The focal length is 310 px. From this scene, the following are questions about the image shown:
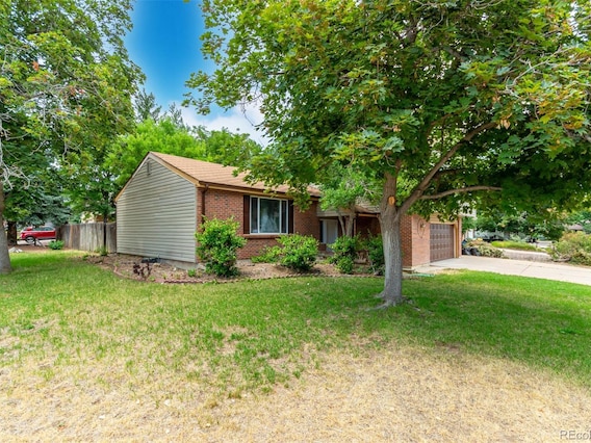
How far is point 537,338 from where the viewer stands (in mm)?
4905

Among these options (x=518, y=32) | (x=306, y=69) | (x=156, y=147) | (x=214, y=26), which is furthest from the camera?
(x=156, y=147)

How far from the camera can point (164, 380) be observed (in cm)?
346

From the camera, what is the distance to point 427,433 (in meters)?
2.70

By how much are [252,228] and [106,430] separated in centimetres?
944

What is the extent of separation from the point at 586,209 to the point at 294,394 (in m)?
6.27

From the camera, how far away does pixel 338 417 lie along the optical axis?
2872 mm

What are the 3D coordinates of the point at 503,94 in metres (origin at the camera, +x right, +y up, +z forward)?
(2.50, 1.54, 3.81)

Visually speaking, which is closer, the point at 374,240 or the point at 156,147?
the point at 374,240

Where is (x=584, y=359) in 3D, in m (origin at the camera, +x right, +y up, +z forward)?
(3.83, -1.83, 4.20)

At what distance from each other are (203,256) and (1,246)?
670cm

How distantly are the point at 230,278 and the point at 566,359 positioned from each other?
760 cm

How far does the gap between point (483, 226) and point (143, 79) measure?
28512 mm

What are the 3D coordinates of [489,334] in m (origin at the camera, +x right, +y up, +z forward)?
(3.09, -1.80, 5.03)

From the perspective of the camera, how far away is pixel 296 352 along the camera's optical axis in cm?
425

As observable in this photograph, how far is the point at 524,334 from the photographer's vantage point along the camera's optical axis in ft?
16.7

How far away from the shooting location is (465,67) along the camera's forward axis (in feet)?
12.3

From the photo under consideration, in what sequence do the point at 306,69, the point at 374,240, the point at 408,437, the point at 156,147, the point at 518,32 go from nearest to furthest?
the point at 408,437
the point at 518,32
the point at 306,69
the point at 374,240
the point at 156,147

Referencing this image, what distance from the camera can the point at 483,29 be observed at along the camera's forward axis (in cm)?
462

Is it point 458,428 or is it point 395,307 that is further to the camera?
point 395,307

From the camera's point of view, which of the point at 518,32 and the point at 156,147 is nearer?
the point at 518,32

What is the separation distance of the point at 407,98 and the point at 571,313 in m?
5.63

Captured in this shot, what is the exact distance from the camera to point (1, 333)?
4831 mm
